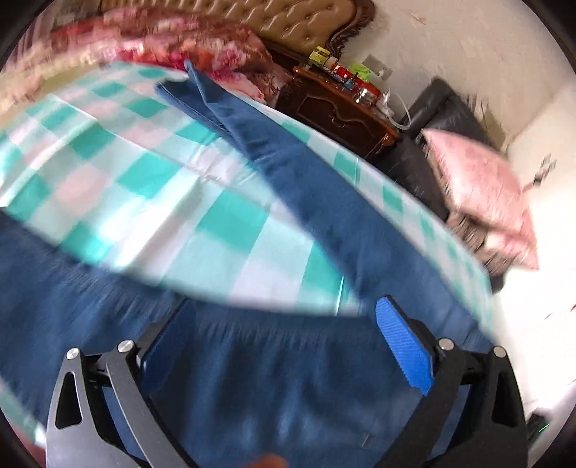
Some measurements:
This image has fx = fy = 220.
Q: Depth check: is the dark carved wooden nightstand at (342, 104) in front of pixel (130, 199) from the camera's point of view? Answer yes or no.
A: No
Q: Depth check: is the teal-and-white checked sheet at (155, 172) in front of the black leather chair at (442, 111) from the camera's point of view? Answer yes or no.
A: Yes
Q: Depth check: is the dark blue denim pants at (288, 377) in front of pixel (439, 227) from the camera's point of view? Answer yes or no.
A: Yes
